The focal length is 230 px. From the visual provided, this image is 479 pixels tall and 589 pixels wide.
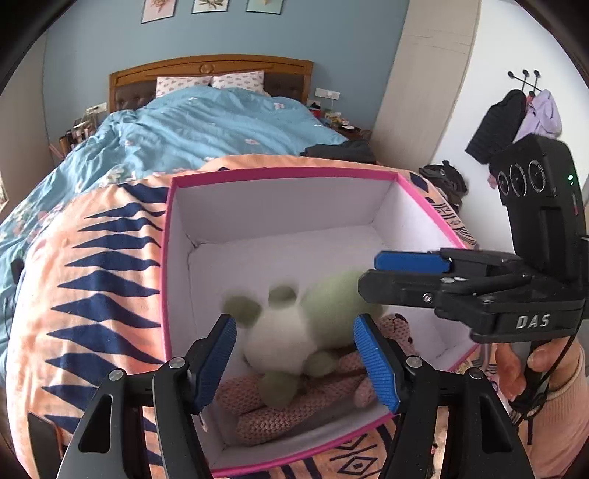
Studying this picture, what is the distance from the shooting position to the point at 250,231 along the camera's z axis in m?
0.273

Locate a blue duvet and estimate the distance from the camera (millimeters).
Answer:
(206, 129), 809 millimeters

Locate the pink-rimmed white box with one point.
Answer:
(280,173)

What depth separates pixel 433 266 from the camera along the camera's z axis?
15.4cm

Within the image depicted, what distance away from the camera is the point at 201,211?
0.738ft

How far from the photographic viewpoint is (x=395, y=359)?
0.075 meters

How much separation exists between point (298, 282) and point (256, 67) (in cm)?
187.9

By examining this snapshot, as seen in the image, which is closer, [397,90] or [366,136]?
[397,90]

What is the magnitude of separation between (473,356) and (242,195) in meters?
0.377

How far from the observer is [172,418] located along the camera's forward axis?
0.045 metres

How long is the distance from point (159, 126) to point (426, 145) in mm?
1848

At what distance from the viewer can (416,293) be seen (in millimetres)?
110

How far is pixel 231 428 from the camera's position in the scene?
0.148 m

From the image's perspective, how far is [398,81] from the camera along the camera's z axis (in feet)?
4.792

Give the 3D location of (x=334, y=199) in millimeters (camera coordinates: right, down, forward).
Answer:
(47, -76, 278)

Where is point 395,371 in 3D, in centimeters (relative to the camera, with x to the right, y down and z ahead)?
(3.5, 4.0, 6.8)

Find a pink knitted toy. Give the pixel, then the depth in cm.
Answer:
[280,413], 13.9 cm

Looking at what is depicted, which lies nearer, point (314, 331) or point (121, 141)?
point (314, 331)

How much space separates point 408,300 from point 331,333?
5.7cm

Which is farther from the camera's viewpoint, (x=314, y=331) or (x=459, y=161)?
(x=459, y=161)
